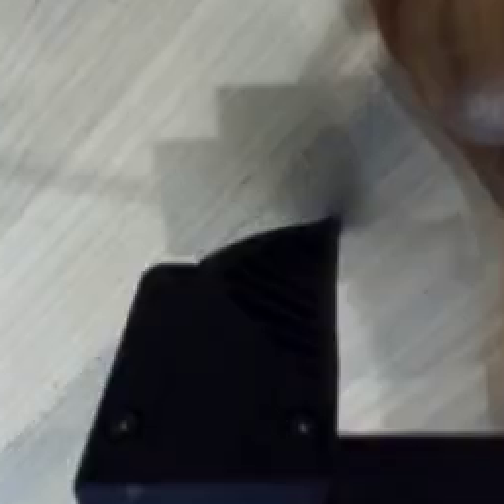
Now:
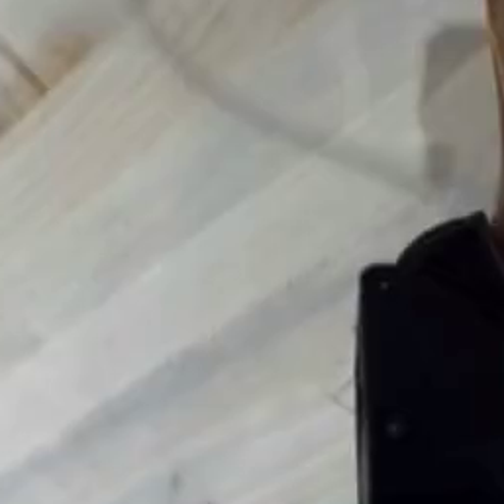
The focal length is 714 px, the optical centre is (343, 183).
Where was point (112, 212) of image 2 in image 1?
out of view
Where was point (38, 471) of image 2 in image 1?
out of view
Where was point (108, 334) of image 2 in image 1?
out of view
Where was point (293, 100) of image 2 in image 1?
[33, 41]
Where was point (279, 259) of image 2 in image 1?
[106, 295]
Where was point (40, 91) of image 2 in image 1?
out of view
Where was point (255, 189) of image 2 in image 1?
[26, 203]
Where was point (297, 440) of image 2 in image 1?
out of view
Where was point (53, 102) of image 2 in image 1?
out of view
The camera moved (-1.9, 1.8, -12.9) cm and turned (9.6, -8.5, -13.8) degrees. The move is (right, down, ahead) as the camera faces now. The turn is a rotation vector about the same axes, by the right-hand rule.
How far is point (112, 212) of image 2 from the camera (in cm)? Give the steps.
In image 1: out of view, so can't triangulate
Estimated depth ~ 34.5 cm
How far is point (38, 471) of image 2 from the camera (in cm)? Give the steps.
In image 1: out of view, so can't triangulate
Estimated depth ~ 42.5 cm
